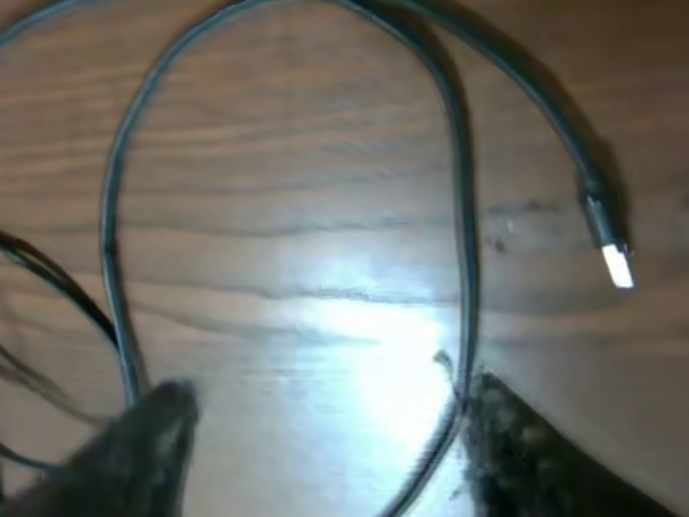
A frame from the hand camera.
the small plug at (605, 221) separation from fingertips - 10.8 centimeters
